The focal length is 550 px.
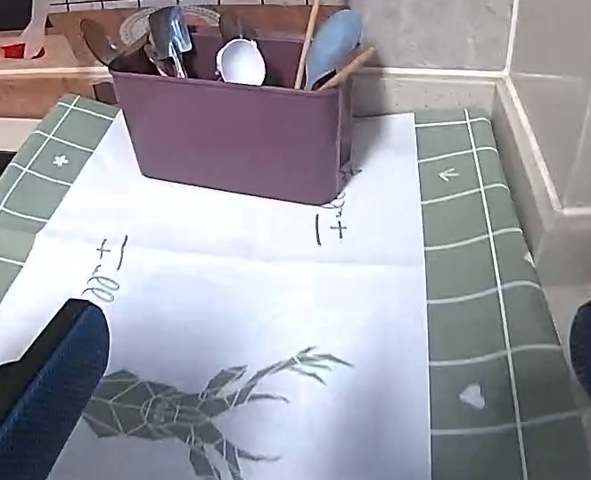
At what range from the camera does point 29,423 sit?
0.081m

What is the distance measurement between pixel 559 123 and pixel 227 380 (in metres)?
0.269

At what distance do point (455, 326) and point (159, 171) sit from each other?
0.276 m

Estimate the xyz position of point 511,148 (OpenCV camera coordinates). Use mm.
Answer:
(172, -69, 409)

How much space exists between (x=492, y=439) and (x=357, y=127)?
12.37 inches

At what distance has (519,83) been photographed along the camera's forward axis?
1.418 ft

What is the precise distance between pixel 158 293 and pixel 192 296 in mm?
26

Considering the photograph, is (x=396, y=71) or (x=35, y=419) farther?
(x=396, y=71)

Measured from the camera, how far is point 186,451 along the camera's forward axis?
286mm

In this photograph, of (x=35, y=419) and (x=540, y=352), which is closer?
(x=35, y=419)

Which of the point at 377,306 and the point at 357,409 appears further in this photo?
the point at 377,306

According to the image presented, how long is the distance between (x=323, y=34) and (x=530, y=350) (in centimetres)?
27.4

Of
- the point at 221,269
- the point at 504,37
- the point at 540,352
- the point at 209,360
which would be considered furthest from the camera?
the point at 504,37

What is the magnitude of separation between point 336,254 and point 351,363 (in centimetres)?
9.3

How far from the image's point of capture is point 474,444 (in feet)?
0.895

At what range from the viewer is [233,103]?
0.387 metres

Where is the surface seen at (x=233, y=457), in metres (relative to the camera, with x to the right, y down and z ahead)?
(-0.035, 0.120, 0.283)

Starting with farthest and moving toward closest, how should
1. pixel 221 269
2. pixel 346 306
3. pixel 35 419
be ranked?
pixel 221 269, pixel 346 306, pixel 35 419

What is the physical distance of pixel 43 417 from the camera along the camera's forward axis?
0.085 metres

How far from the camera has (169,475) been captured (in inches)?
10.81

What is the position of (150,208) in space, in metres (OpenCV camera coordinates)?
(-0.119, -0.023, 0.438)

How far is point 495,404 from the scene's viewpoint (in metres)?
0.286

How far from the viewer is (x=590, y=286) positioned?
0.348 m
